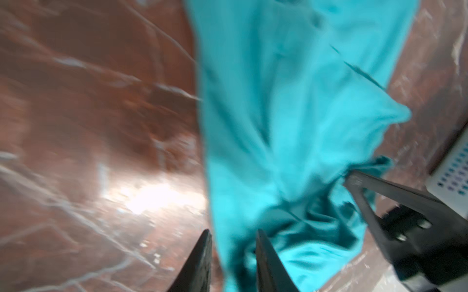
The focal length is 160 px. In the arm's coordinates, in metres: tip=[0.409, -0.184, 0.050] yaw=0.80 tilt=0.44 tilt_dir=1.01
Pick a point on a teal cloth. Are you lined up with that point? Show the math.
Teal cloth: at (298, 110)
Spot straight below the gripper: (210, 197)
Offset right in the image: about 0.069 m
Offset up in the image: about 0.060 m
Image right, in the arm's axes = (cos(yaw), sin(yaw)) = (cos(0.80), sin(0.80)) = (0.697, 0.717)
Image up, in the arm's axes = (-sin(yaw), cos(yaw)) = (-0.717, 0.697)
Move = offset right * image right + offset up * image up = 0.069 * (0.697, 0.717) + 0.060 * (-0.717, 0.697) = (0.005, 0.091) m
Target = tip + move = (0.409, -0.184) + (0.005, 0.091) = (0.414, -0.093) m
Distance to move = sqrt(0.005^2 + 0.091^2) = 0.091 m
Lined up (within 0.02 m)? 0.091 >= 0.02, so no
